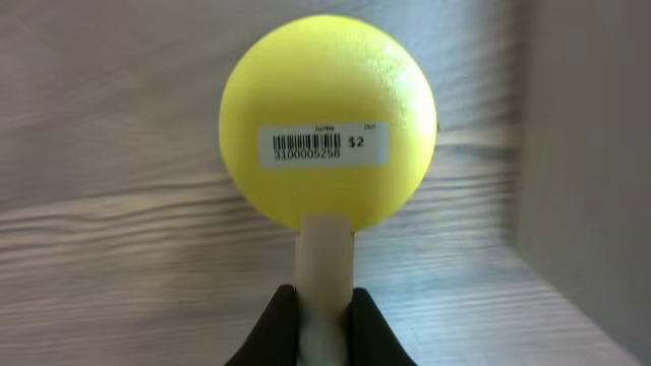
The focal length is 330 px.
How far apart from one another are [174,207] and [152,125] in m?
0.042

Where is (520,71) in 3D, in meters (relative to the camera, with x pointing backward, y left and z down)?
(-0.143, -0.084, -0.049)

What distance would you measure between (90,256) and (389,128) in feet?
0.600

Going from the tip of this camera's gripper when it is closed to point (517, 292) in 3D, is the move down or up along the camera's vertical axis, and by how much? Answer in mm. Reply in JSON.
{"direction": "down", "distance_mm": 22}

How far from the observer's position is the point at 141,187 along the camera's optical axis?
0.166 meters

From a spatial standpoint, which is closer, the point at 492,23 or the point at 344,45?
the point at 344,45

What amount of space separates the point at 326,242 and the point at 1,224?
19.9 centimetres

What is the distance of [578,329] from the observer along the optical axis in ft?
0.561

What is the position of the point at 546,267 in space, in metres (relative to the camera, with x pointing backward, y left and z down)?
(-0.164, -0.110, 0.042)

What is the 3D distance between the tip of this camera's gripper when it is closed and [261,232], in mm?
81

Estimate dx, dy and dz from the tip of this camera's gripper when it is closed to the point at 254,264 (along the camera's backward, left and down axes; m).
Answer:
(-0.078, 0.037, 0.008)

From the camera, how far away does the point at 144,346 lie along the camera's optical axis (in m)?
0.190

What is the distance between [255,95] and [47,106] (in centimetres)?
14.6

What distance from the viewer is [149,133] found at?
15.9cm

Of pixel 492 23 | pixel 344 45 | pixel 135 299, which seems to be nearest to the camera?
pixel 344 45

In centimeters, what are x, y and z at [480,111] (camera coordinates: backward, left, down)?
(-14.8, -6.9, -3.3)

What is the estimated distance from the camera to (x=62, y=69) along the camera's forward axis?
15.4 centimetres

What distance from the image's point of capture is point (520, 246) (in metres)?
0.162

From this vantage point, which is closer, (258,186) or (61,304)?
(258,186)

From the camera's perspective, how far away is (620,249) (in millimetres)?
159

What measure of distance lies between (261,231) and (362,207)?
0.099 meters

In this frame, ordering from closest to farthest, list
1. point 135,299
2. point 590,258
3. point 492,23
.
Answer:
1. point 492,23
2. point 590,258
3. point 135,299

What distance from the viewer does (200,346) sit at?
0.617 ft

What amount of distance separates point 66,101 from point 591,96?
0.241 meters

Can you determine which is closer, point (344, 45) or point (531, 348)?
point (344, 45)

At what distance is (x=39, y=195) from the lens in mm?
171

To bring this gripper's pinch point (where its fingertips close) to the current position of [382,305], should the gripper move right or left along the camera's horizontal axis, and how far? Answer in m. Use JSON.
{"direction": "right", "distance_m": 0.030}
